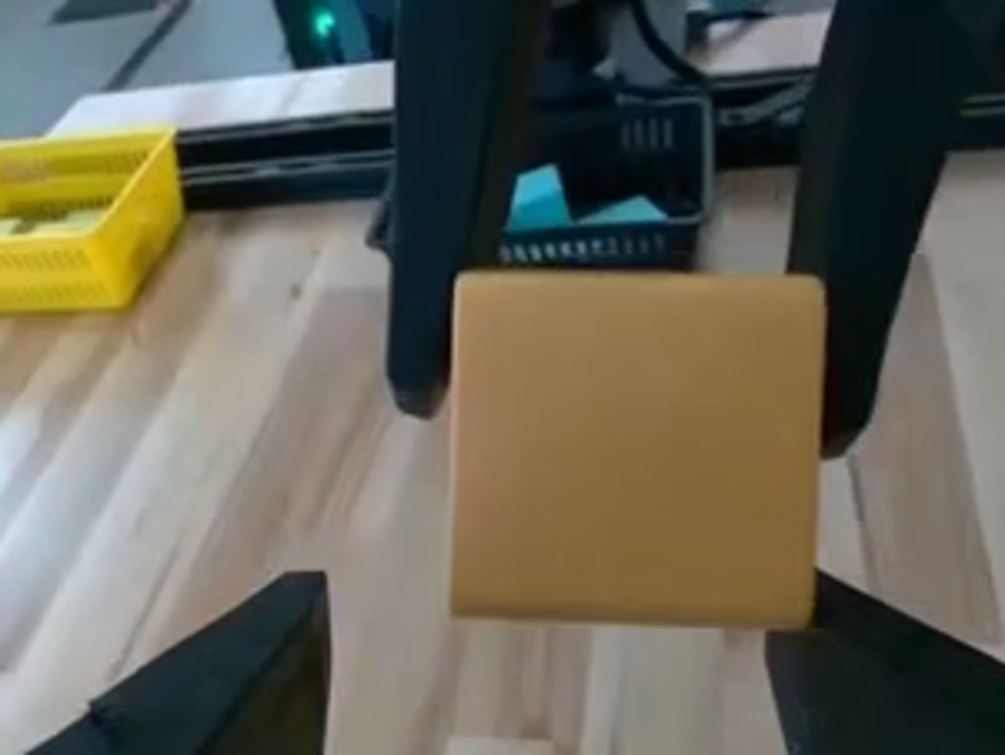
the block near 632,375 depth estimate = 10.0 cm
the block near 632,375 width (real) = 3.4 cm
